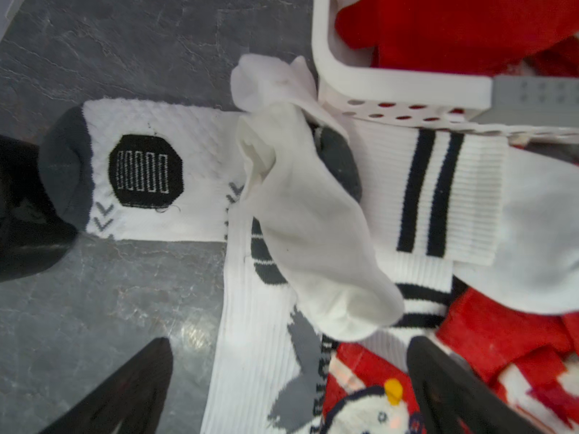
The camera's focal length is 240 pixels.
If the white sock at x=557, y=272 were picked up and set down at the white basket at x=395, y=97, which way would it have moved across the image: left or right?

Left.

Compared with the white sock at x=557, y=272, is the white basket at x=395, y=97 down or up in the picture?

Up.

